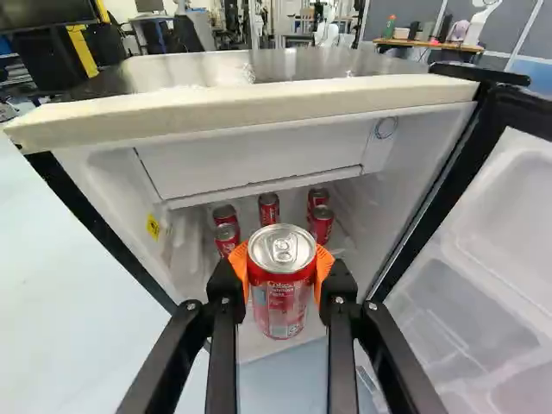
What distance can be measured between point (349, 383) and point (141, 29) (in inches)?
301.84

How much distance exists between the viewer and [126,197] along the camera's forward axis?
9.24 inches

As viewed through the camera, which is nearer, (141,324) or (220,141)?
(220,141)

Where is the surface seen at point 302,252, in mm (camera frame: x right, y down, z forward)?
(14, 29, 159)

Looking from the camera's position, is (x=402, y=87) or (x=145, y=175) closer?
(x=402, y=87)

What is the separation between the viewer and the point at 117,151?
0.225 m

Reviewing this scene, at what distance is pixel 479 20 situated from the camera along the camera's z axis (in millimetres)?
1768

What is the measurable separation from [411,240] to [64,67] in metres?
4.532

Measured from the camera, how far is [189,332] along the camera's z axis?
109 millimetres

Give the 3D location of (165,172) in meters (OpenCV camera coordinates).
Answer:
(-0.158, -0.056, 0.273)

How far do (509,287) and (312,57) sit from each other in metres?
0.424

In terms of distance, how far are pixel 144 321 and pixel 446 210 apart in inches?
38.83

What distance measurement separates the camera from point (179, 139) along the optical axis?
179 mm

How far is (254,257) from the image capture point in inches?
6.04

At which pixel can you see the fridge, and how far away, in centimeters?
(233, 109), 17.2 centimeters

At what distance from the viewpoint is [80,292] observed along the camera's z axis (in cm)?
84.9

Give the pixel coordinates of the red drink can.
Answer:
(282, 290)

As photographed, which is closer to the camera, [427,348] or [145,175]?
[145,175]

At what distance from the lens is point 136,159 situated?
0.811 ft
